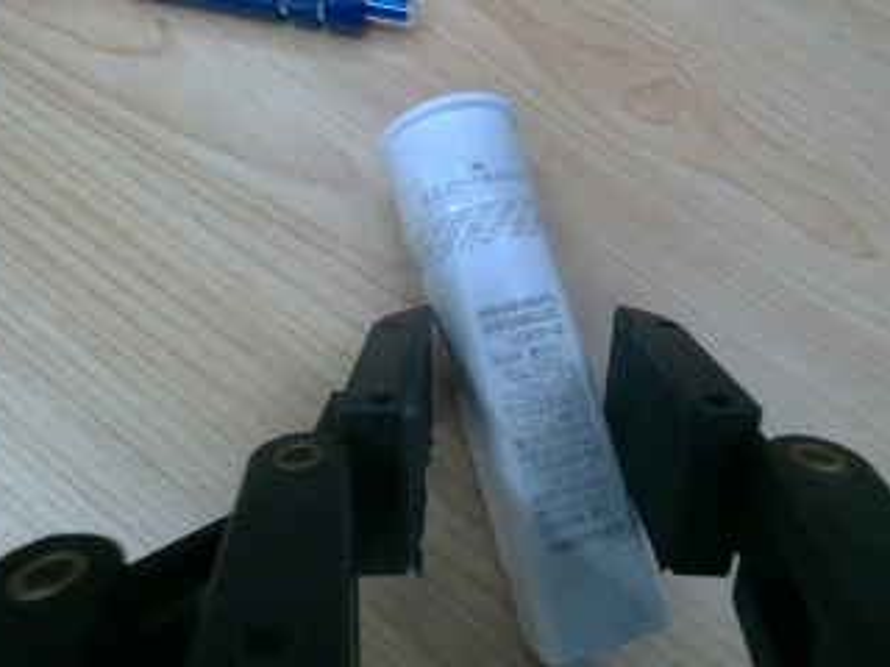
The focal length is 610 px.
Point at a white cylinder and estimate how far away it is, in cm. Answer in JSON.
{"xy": [574, 551], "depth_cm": 8.1}
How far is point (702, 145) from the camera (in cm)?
13.4
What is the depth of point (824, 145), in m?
0.137
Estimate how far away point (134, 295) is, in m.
0.111
